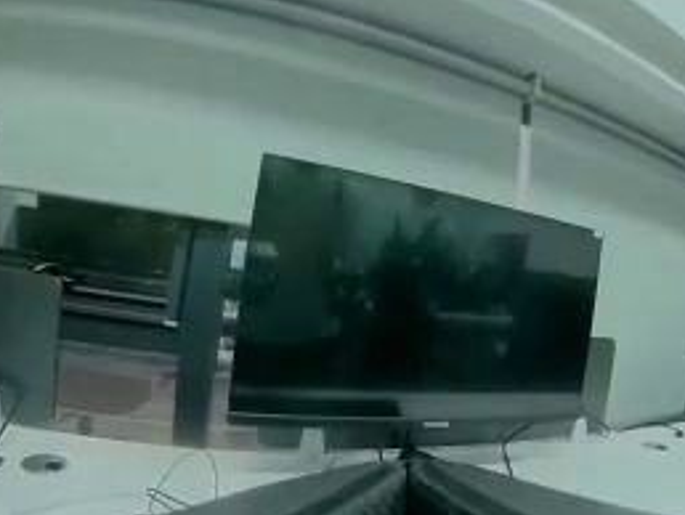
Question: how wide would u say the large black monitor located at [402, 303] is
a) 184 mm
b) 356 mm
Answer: b) 356 mm

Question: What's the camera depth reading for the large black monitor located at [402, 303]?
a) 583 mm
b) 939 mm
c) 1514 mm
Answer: a) 583 mm

